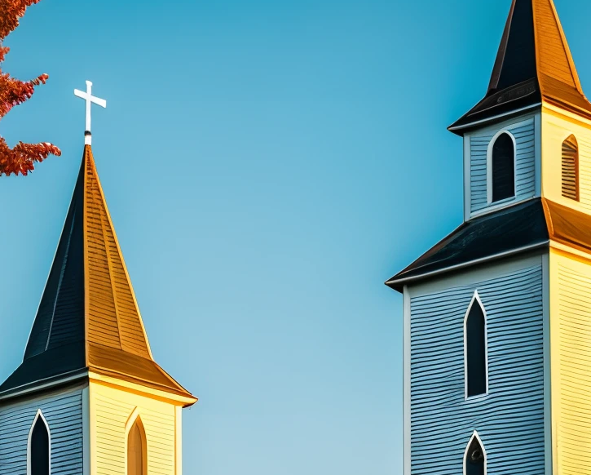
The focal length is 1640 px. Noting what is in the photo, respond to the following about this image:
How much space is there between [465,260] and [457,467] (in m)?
4.48

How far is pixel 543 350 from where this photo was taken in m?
34.1

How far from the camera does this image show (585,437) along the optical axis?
34071mm

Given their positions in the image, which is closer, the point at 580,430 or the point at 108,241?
the point at 580,430

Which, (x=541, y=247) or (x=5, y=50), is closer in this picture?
(x=5, y=50)

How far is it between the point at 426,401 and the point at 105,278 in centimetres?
1141

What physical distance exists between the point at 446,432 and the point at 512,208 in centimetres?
553

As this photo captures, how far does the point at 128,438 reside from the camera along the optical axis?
4119 centimetres

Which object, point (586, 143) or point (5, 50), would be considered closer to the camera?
point (5, 50)

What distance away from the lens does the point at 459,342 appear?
35894 mm

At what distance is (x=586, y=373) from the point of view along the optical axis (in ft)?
114

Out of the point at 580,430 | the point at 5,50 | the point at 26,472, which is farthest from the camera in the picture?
the point at 26,472

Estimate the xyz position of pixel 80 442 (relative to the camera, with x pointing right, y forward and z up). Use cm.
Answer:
(-531, 4041, -506)

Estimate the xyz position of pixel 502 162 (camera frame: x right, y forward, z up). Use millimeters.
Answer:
(4813, 38393, 1733)

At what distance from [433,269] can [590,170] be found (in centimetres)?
500

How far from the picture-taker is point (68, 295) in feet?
142

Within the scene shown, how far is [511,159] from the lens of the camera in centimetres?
3824

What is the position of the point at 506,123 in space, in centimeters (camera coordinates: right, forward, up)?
(491, 3844, 264)

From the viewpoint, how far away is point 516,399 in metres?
34.4

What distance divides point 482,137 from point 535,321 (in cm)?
596

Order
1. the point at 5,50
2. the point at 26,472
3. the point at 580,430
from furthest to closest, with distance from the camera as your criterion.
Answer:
the point at 26,472
the point at 580,430
the point at 5,50

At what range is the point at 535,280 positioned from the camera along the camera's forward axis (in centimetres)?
3485

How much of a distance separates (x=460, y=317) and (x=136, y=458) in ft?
32.7
